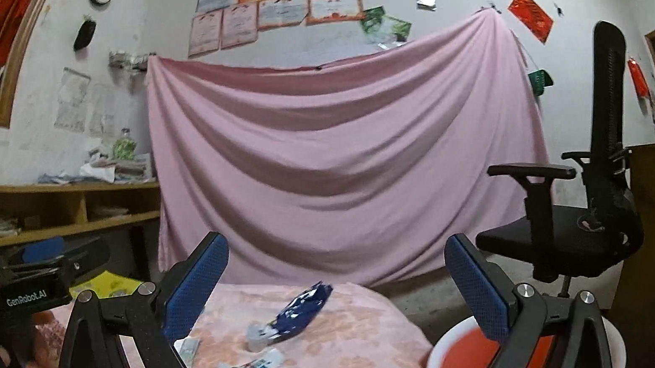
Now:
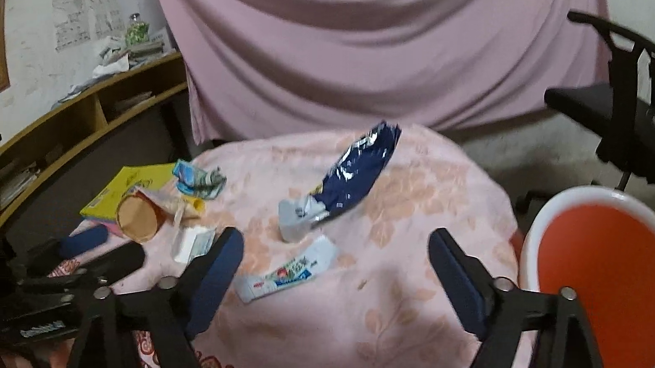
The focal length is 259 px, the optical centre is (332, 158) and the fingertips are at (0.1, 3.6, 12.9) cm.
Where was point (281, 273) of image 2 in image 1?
[247, 366]
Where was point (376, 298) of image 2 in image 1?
out of view
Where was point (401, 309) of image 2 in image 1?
out of view
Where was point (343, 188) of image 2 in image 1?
[290, 322]
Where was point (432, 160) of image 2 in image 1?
[354, 307]
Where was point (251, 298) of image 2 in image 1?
out of view
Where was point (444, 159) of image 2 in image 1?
[364, 306]
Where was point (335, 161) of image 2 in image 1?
[285, 306]
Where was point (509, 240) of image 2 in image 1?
[416, 357]
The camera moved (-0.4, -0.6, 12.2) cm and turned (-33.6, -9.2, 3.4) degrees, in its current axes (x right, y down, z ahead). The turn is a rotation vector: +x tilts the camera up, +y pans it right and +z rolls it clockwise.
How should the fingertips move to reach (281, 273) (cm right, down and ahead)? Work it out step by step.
Match in image 1: (247, 366)
Lens distortion: too large to triangulate
Depth ≈ 16.0 cm
Right of the camera ≈ -3.4 cm
Down from the camera ≈ 7.7 cm
Offset = (right, down, depth) − fingertips = (-3.4, 7.7, 16.0) − (0.1, 3.6, 12.9) = (-3.5, 4.1, 3.1) cm
Between the fingers? no
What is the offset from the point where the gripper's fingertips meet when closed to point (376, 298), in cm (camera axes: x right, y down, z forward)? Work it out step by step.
Match in image 1: out of view, so can't triangulate
Depth ≈ 13.5 cm
Right of the camera ≈ 2.6 cm
Down from the camera ≈ 8.2 cm
Offset = (right, down, depth) − fingertips = (2.6, 8.2, 13.5) − (0.1, 3.6, 12.9) = (2.5, 4.6, 0.6) cm
Between the fingers? no
